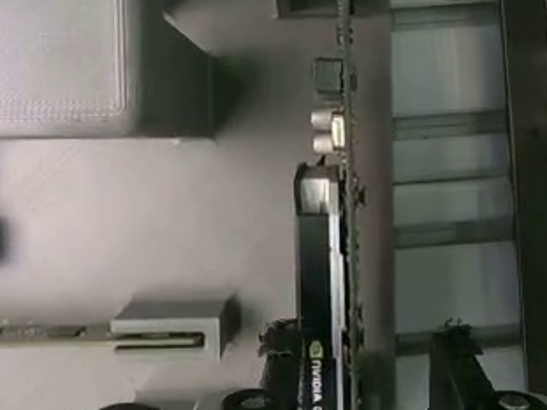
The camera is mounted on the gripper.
Q1. How far is the spot at pixel (247,402) located from the grey holder seen at (173,319)?
A1. ~12.6cm.

Q2. From the camera's viewpoint, is the grey holder seen at (173,319) closer in than the spot at pixel (350,298)? (yes/no)
A2. No.

Q3. Work out how far the spot at pixel (493,284) is from the camera's viewpoint.
A3. ~25.2cm.

